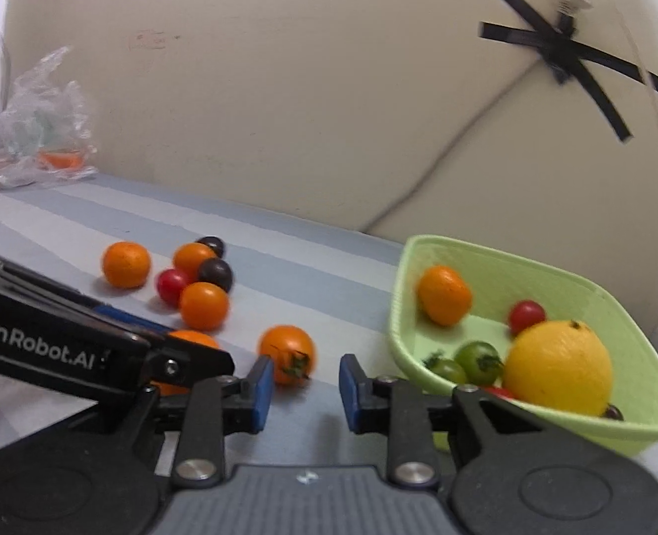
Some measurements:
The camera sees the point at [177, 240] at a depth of 0.324 m.
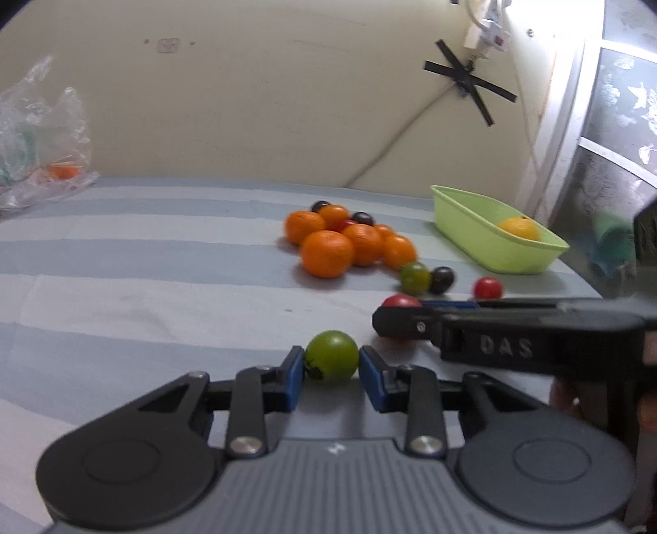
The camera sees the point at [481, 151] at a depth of 0.539 m.
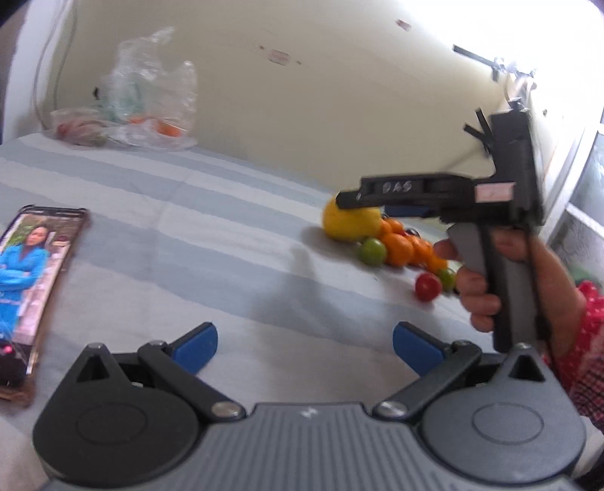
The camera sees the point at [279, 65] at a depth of 0.431 m.
